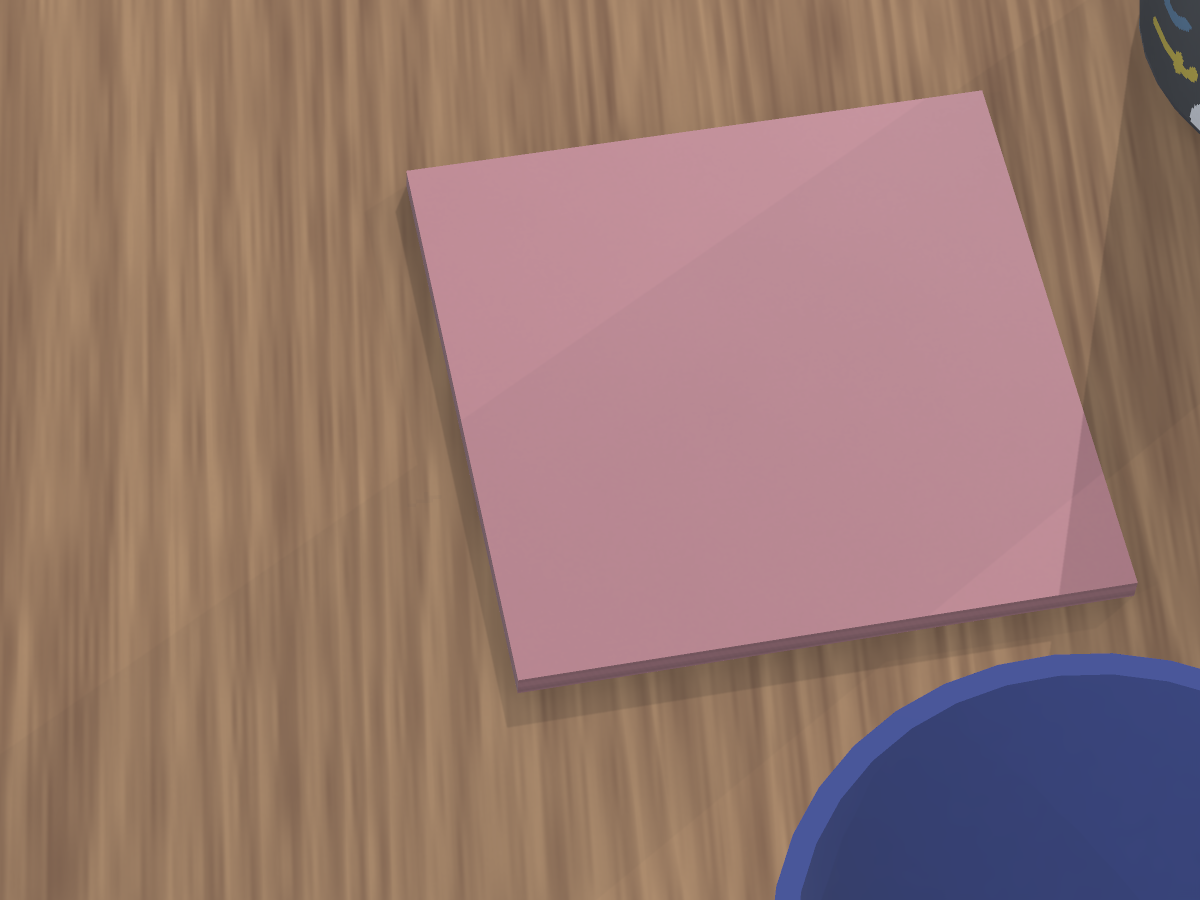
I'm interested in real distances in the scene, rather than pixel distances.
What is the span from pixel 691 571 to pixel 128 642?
0.084 meters

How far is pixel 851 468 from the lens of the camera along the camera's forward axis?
632mm

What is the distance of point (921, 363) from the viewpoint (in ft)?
2.110

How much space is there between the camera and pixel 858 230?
657mm

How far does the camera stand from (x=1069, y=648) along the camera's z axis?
0.621 meters

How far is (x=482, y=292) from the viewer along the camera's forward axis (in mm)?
647

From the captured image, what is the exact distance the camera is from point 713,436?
24.98 inches

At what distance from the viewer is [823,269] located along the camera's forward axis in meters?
0.652

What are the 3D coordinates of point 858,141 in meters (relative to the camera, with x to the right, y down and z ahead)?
(0.041, -0.049, 0.666)

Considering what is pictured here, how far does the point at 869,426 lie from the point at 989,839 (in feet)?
0.388

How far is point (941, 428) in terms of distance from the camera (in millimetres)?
637

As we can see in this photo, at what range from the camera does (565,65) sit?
677 mm

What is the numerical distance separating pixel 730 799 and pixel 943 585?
48mm

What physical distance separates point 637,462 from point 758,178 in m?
0.058

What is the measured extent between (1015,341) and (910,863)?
5.55 inches

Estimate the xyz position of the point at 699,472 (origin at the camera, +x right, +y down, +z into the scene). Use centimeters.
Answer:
(1.5, 0.3, 63.1)

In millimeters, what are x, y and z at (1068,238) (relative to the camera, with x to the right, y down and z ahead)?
(75, -34, 662)

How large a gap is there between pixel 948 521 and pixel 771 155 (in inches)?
2.87
